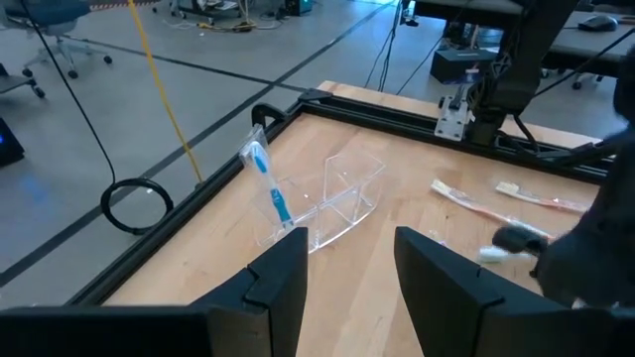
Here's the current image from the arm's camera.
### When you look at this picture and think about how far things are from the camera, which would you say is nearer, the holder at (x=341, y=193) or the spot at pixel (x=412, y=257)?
The spot at pixel (x=412, y=257) is nearer the lens.

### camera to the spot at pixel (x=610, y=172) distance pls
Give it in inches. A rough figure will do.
10 in, roughly.

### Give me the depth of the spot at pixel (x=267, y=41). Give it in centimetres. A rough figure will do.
The depth is 366 cm.

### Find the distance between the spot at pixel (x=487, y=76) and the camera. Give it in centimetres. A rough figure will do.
That's 53 cm.

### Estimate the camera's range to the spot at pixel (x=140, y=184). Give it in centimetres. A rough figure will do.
137 cm.

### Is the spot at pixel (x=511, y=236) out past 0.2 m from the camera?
yes

